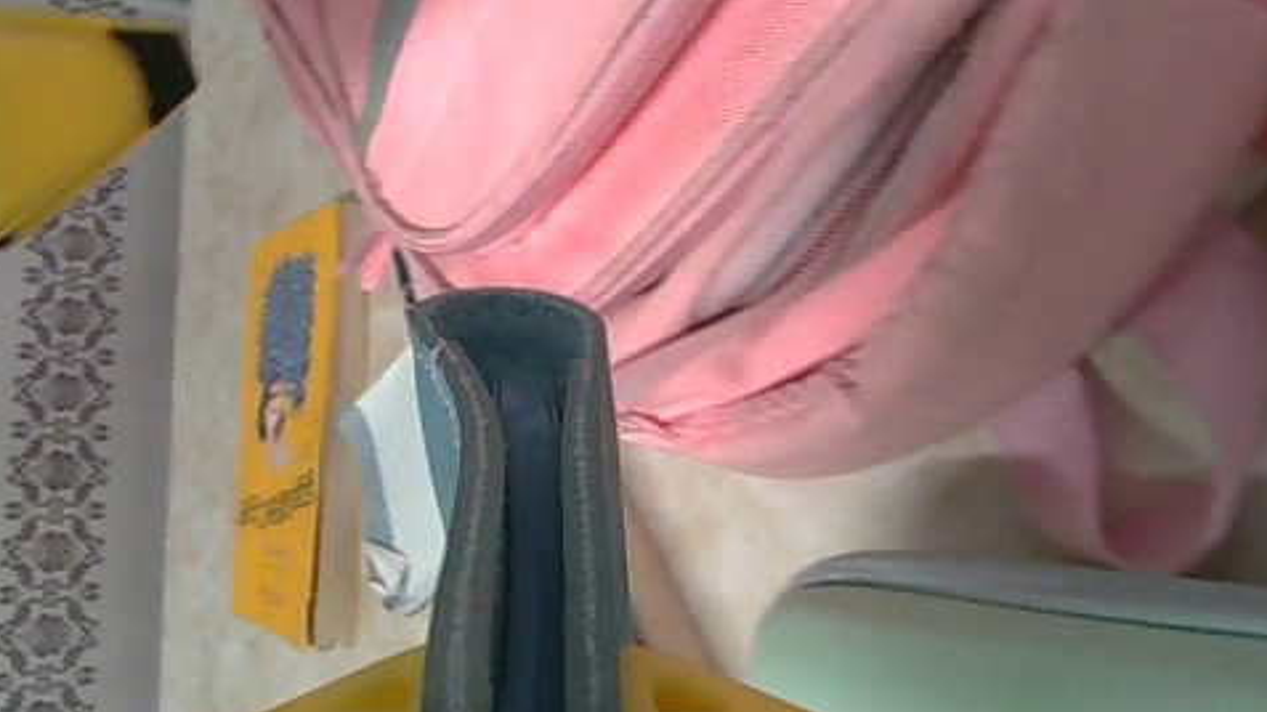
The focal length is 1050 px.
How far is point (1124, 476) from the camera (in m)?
0.198
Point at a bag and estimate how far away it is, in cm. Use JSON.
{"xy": [840, 22], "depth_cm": 18.9}
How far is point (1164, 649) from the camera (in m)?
0.149
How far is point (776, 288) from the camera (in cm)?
20.0
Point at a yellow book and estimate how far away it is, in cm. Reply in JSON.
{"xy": [304, 373], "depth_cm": 52.0}
